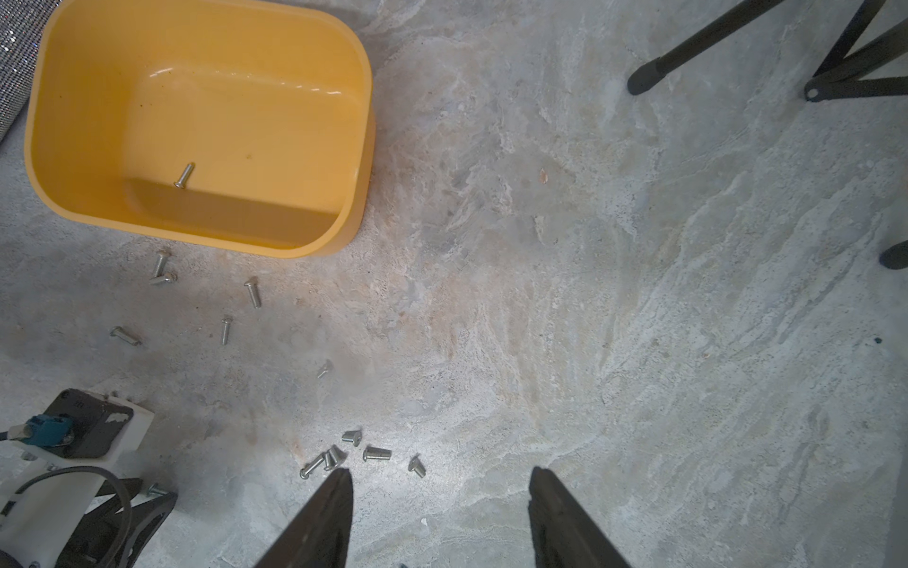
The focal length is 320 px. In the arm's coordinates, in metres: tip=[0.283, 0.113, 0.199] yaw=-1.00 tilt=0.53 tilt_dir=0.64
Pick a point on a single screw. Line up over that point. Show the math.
Single screw: pixel (184, 176)
Spot straight below the gripper: (450, 376)
Offset right in the picture ≈ -0.246 m
Offset up in the picture ≈ 0.167 m
Picture right, in the arm's axes = (cos(yaw), sin(yaw)) = (cos(-1.00), sin(-1.00)) = (0.540, -0.841)
Picture up, in the arm's axes = (-sin(yaw), cos(yaw)) = (0.841, 0.540)
Move = offset right × picture right + offset up × picture up = -0.246 × (0.540, -0.841) + 0.167 × (0.841, 0.540) = (0.008, 0.297) m
Target = tip + move = (0.283, 0.113) + (0.008, 0.297) = (0.291, 0.410) m
Distance to move = √(0.008² + 0.297²) = 0.297 m
Lined up before the move (within 0.02 m)? 0.297 ≥ 0.02, so no
